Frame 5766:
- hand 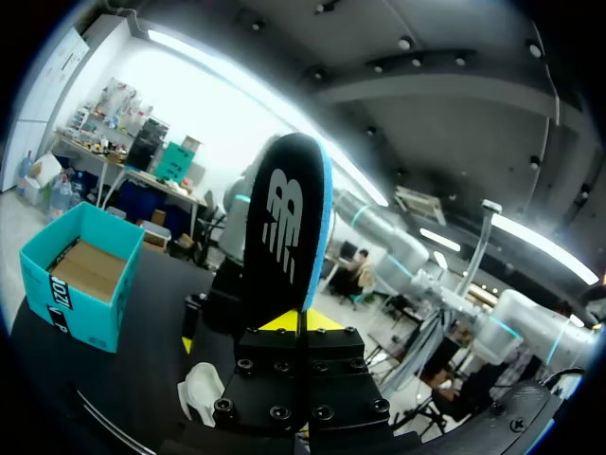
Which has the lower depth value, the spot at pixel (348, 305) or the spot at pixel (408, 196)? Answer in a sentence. The spot at pixel (408, 196) sits closer.
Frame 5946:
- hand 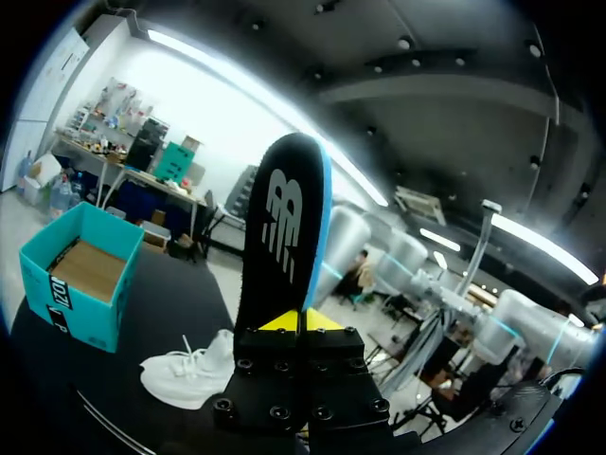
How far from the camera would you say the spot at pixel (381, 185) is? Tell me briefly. Looks like 4.44 metres.
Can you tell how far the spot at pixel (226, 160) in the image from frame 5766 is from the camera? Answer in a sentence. That's 2.79 metres.
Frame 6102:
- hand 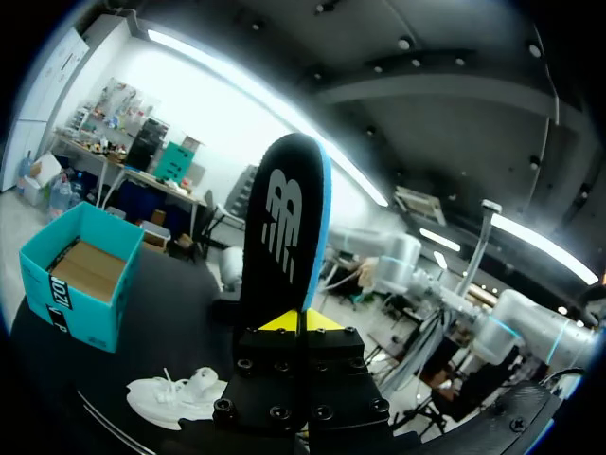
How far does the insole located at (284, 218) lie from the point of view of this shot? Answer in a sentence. It's 0.14 metres away.
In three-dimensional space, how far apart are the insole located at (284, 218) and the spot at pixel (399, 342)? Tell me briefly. 1.60 metres
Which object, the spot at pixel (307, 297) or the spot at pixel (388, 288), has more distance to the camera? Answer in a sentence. The spot at pixel (388, 288) sits farther back.
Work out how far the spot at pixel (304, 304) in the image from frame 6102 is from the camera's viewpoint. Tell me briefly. Approximately 0.12 metres.
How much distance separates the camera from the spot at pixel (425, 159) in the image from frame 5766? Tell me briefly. Close to 3.14 metres.
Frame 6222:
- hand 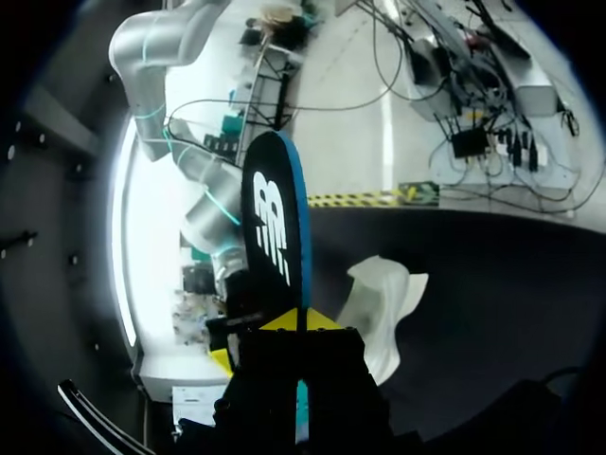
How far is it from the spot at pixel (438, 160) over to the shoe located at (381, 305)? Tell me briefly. Straight line: 0.93 metres.
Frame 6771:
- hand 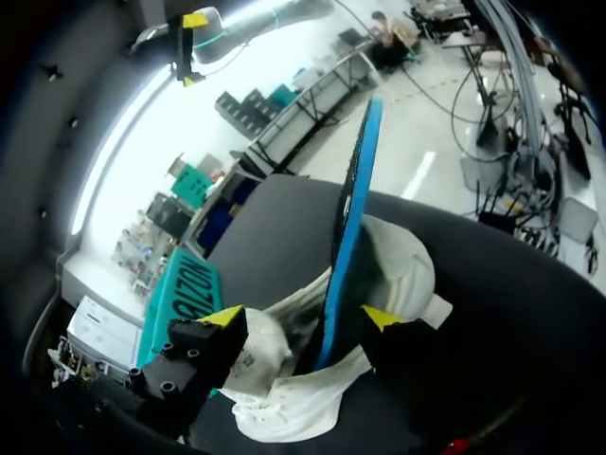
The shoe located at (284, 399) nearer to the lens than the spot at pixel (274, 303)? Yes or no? Yes
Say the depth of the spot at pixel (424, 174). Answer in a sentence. I'd say 1.12 metres.
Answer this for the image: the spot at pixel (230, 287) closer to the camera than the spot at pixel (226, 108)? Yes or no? Yes
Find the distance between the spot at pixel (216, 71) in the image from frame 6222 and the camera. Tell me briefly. Looks like 2.34 metres.
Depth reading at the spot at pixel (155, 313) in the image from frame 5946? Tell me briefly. Roughly 0.44 metres from the viewpoint.
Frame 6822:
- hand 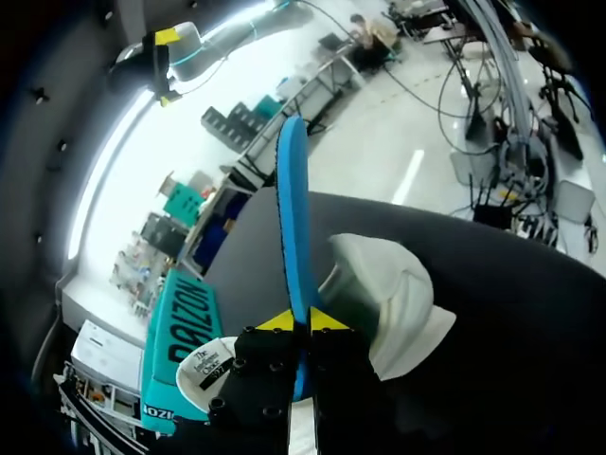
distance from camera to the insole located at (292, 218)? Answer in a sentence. I'd say 0.09 metres.
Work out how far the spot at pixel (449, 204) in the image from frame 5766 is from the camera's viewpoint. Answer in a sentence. It's 3.56 metres away.
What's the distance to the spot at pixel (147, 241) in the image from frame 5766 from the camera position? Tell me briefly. Estimated at 1.76 metres.
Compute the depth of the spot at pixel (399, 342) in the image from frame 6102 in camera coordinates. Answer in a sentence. The depth is 1.26 metres.
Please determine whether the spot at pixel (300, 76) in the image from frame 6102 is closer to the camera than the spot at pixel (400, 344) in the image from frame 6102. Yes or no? No
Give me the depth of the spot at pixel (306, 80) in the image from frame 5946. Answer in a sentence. The camera is 2.60 metres from the spot at pixel (306, 80) in the image from frame 5946.
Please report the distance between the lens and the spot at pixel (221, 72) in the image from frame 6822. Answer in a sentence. The depth is 2.15 metres.
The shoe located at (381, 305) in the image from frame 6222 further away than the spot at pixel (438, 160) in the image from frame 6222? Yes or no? No
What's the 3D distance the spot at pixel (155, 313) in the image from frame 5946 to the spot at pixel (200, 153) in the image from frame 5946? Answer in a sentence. The distance is about 2.75 metres.
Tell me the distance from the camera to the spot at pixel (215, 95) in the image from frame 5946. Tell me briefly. Around 2.30 metres.
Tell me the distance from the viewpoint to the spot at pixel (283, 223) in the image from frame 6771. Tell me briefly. Depth: 0.46 metres.
